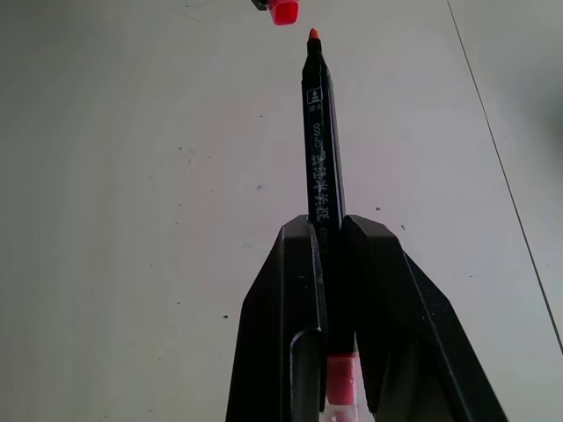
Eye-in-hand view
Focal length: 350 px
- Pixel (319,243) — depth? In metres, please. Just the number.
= 0.090
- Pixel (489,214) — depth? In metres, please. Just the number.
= 0.259
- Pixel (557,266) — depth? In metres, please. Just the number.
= 0.255
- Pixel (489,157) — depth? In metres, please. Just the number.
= 0.284
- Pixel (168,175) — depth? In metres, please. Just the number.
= 0.211
